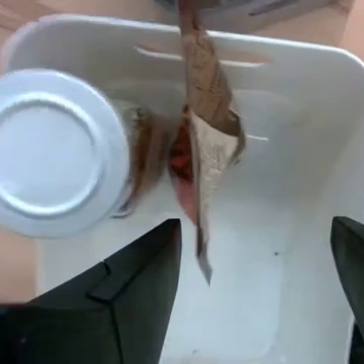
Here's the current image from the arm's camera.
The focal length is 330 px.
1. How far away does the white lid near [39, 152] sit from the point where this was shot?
91 mm
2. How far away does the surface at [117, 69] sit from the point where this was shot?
155 mm
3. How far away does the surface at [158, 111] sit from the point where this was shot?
185 mm
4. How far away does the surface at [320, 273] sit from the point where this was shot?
180 mm
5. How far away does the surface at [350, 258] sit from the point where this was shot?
96 mm
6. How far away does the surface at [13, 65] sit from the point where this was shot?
115 mm
